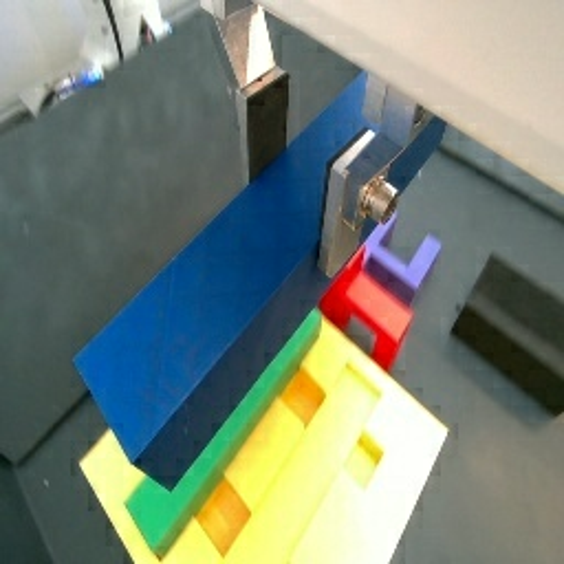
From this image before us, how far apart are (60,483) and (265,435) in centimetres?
21.6

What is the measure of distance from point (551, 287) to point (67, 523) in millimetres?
585

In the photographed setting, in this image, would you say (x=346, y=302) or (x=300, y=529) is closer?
(x=300, y=529)

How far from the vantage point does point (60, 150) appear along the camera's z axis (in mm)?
364

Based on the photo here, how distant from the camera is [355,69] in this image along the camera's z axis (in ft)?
1.979

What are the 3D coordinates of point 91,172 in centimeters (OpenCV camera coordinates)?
(-20.4, -9.3, 38.0)

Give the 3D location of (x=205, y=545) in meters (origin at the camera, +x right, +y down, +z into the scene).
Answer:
(-0.055, 0.154, 0.269)

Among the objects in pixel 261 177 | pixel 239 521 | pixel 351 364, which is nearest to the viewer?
pixel 261 177

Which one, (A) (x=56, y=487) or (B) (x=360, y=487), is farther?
(A) (x=56, y=487)

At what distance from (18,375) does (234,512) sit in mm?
242

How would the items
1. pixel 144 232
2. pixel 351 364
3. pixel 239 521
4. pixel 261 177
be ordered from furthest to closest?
1. pixel 144 232
2. pixel 351 364
3. pixel 239 521
4. pixel 261 177

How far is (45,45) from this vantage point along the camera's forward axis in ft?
2.166

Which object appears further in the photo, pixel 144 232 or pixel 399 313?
pixel 144 232

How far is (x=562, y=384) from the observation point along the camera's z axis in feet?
1.104

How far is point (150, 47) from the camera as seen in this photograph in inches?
16.15

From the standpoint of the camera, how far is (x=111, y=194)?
391 mm

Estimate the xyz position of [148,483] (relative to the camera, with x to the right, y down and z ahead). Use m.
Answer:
(-0.098, 0.115, 0.264)

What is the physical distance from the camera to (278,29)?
1.669ft

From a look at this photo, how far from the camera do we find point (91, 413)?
0.375 metres

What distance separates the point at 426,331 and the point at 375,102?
34.0 centimetres

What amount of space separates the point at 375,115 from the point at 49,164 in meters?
0.366

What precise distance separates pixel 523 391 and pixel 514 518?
0.347ft

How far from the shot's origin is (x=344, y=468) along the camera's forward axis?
1.026 ft
